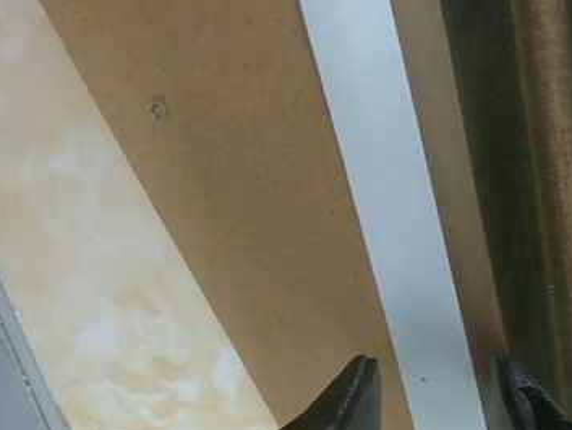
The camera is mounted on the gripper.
Estimate the distance between the camera and the spot at (554,398).
140 millimetres

camera to the spot at (162,383) distance pls
183 millimetres

depth from camera for the spot at (221,159)
157 millimetres

Distance of the spot at (556,156) from the lens?
127 millimetres

please estimate depth for the spot at (538,145)
128 millimetres

Camera-to-spot at (438,292) range?
144 millimetres

